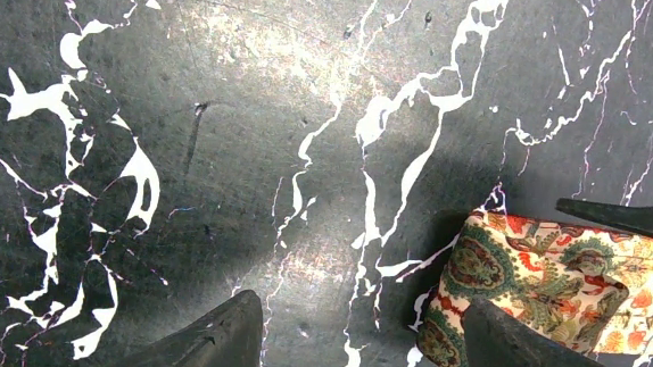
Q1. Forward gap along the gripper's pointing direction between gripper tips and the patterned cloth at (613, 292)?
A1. around 3.3cm

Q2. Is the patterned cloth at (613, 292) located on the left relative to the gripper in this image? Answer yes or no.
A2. no

